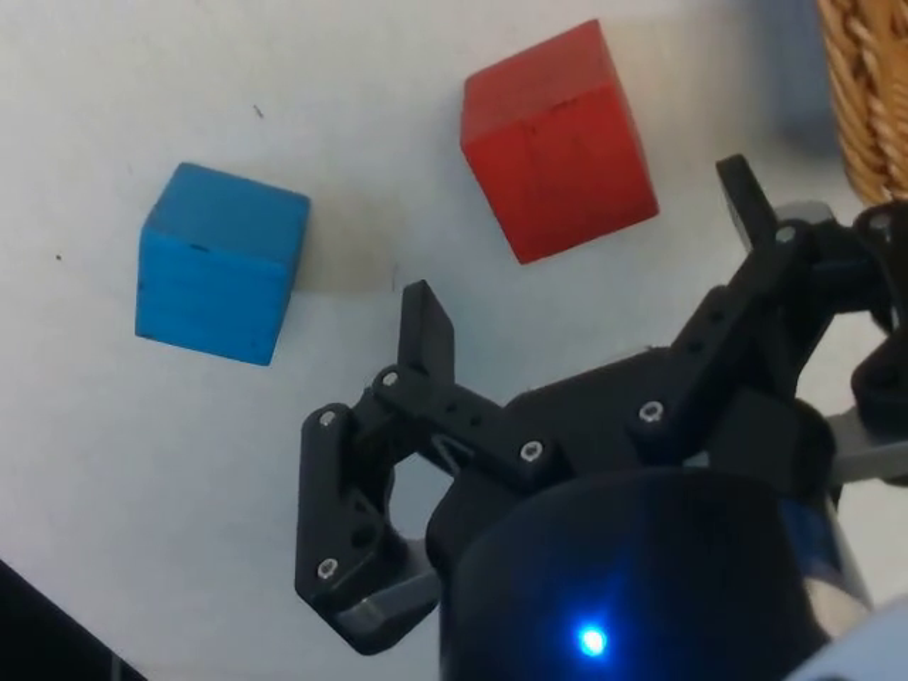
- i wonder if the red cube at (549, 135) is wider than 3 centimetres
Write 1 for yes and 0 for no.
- 1
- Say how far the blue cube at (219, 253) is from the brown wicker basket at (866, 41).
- Just about 20.2 centimetres.
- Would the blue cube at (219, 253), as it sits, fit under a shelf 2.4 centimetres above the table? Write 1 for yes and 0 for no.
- 0
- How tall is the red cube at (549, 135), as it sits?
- I'd say 5.1 centimetres.
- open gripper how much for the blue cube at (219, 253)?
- My estimate is 5.1 centimetres.
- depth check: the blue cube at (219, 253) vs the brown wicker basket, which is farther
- The blue cube is further.
